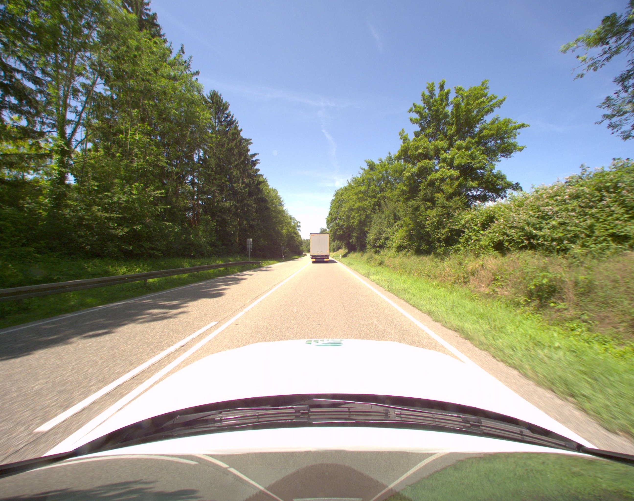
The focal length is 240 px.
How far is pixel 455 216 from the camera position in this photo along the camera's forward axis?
44.8 feet

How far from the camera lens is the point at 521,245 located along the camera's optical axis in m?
8.91

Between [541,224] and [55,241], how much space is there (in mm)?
20030

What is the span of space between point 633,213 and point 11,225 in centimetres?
2090

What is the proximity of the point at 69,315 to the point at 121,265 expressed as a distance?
773cm

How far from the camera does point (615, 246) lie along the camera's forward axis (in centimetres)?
628

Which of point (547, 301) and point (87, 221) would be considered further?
point (87, 221)

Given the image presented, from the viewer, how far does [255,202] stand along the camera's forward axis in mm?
38241

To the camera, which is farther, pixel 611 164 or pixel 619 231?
pixel 611 164

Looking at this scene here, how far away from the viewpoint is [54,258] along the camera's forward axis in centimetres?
1001

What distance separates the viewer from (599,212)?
22.3 ft

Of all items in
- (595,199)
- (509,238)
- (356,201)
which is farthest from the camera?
(356,201)

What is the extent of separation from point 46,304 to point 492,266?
14.2 m

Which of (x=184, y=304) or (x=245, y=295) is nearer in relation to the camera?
(x=184, y=304)

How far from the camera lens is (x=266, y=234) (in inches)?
1656

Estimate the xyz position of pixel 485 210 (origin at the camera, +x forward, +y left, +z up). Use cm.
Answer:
(1201, -829, 191)

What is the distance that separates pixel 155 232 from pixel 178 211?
370 cm

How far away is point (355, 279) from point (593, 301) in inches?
348

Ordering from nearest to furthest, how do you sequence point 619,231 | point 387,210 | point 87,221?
point 619,231, point 87,221, point 387,210

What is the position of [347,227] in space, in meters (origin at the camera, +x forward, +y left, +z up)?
(57.31, -6.41, 5.18)

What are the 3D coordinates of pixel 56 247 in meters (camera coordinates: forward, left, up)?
(10.91, 12.20, 0.07)

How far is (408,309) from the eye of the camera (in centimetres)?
616

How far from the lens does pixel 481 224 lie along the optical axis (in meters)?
12.1
